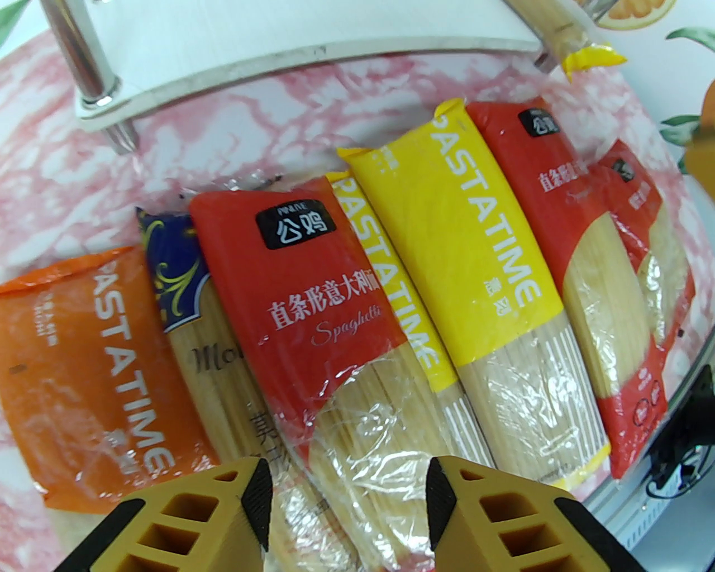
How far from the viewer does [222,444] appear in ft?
0.540

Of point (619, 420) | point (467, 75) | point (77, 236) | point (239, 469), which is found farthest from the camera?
point (467, 75)

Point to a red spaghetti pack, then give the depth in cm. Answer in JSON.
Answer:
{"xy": [301, 301], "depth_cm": 16.7}

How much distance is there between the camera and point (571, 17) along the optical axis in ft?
0.784

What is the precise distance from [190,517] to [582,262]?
0.235m

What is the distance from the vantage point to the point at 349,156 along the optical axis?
22.8 cm

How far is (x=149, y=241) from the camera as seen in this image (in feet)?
0.577

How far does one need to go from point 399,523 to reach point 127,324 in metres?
0.168

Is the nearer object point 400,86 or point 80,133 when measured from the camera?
point 80,133

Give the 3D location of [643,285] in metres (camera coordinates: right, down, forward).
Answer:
(0.267, -0.003, 0.255)

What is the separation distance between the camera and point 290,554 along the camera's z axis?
15.9cm

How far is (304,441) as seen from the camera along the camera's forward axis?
159 mm

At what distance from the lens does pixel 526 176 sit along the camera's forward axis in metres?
0.206

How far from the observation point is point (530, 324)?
198mm

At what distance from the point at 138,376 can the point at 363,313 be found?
0.118 meters

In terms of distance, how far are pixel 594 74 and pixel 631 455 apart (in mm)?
516

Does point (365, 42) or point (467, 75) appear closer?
point (365, 42)

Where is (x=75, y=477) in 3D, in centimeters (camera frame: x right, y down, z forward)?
(-14.6, 10.2, 13.9)
